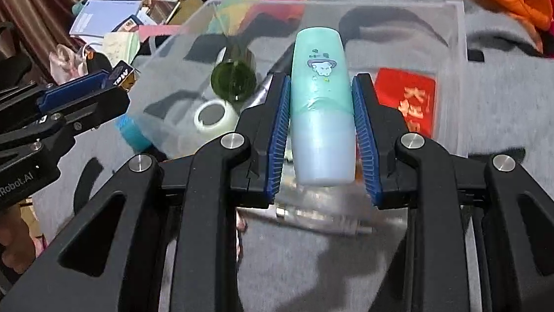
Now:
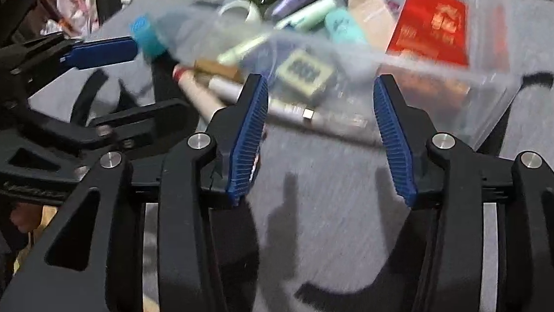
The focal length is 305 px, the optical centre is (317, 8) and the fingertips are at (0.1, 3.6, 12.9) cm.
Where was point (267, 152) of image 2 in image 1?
[247, 243]
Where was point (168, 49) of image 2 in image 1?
[153, 143]
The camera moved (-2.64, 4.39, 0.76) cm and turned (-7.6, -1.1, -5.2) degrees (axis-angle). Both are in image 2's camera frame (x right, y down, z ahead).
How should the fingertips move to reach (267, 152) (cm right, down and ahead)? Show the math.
Same point in image 1: (247, 243)
Lens distortion: too large to triangulate
Depth by eye ~ 17.1 cm
Right of the camera ~ -3.1 cm
Down from the camera ~ 8.9 cm
Offset = (right, down, depth) - fingertips = (-3.1, 8.9, 17.1) - (0.1, 3.6, 12.9) = (-3.2, 5.3, 4.2) cm
Between the fingers? no
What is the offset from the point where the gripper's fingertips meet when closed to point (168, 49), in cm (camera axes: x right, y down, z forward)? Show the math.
Same point in image 1: (153, 143)
Lens distortion: too large to triangulate
Depth by eye ~ 24.0 cm
Right of the camera ~ -12.9 cm
Down from the camera ~ 3.5 cm
Offset = (right, down, depth) - fingertips = (-12.9, 3.5, 24.0) - (0.1, 3.6, 12.9) = (-13.0, -0.1, 11.1) cm
Between the fingers? no
